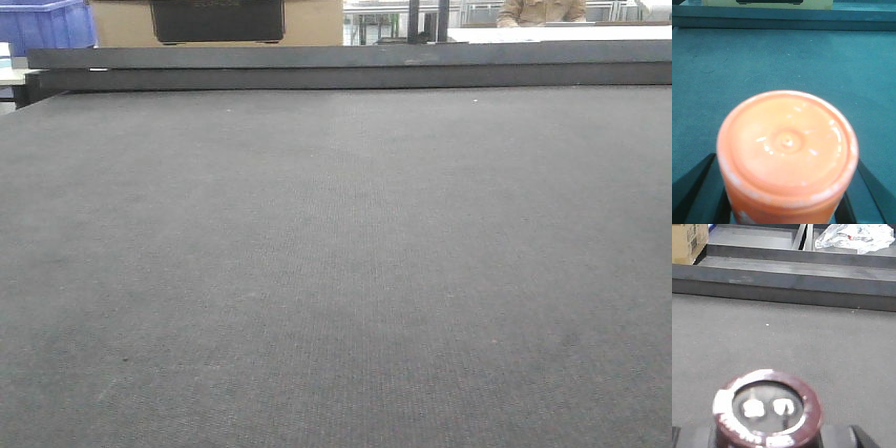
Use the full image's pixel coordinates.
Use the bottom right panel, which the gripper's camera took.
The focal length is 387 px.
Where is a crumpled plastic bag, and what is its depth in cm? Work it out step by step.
Location: (854, 232)
Opposite edges: (824, 230), (895, 238)
Size in the image = sqrt((895 - 824)^2 + (238 - 230)^2) = 71 px
Physical size ≈ 29.0 cm
Depth = focal length * physical size / size in the image = 387 * 29.0 / 71 = 158.1 cm
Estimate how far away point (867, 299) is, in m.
0.92
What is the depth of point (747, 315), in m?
0.88
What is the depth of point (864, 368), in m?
0.73
